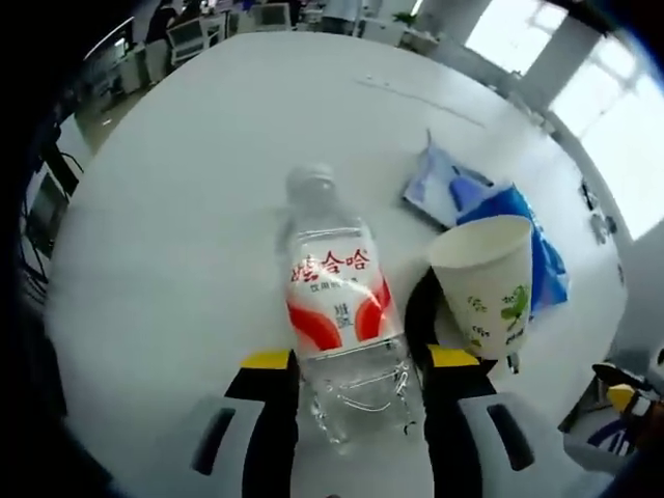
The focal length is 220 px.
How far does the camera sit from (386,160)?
0.212 metres

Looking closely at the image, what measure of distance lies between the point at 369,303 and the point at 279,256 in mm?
84

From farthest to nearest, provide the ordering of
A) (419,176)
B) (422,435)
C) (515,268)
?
(419,176) > (422,435) > (515,268)

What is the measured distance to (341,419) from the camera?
0.111 meters

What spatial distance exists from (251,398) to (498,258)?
11.9 centimetres

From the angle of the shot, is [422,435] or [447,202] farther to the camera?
[447,202]

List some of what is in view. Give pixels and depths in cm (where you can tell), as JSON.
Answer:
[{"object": "white paper cup", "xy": [486, 282], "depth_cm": 9.2}, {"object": "blue bag", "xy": [488, 213]}, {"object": "clear water bottle", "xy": [340, 332]}]

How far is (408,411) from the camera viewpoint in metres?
0.122

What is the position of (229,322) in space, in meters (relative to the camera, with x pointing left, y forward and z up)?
(0.079, 0.120, -0.042)

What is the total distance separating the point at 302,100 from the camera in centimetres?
23.2

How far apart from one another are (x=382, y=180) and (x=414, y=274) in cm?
9.4

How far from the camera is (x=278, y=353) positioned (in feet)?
0.310

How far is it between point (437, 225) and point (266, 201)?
0.150 meters

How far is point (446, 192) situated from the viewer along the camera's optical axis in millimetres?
206

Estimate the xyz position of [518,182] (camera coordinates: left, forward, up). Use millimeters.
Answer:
(-287, 291, 129)

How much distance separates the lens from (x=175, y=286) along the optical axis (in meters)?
0.117

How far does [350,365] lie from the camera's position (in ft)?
0.277

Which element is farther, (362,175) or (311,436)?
(362,175)
